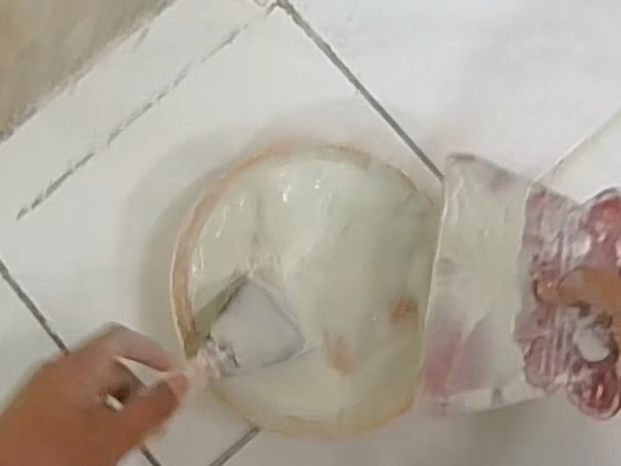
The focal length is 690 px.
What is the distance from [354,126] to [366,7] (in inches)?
3.70

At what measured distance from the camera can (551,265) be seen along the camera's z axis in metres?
0.427

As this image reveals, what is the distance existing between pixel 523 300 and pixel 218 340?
204mm

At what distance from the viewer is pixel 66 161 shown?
543 millimetres

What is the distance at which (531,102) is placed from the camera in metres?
0.520

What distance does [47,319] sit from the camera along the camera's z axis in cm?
53.2

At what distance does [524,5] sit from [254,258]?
11.17 inches

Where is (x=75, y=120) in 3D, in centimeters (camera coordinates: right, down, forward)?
(-18.5, -8.9, 54.6)

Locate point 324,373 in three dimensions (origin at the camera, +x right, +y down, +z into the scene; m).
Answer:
(0.011, 0.104, 0.507)

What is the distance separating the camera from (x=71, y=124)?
21.53 inches

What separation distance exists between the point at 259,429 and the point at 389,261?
15.3 centimetres

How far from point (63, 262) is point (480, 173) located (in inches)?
12.60

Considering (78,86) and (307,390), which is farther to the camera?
(78,86)

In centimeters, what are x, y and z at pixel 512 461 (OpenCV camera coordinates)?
(15.6, 17.6, 52.7)

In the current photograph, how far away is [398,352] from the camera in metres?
0.505

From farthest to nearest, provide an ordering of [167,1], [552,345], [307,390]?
1. [167,1]
2. [307,390]
3. [552,345]

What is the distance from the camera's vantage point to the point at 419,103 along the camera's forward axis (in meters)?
0.530

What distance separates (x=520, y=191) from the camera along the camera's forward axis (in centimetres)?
44.4

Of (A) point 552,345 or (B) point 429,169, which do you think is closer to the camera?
(A) point 552,345

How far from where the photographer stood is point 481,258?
1.464 feet

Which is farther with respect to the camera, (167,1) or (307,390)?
(167,1)

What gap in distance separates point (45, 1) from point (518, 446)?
1.680 ft

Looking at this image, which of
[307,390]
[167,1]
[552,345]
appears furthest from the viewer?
[167,1]
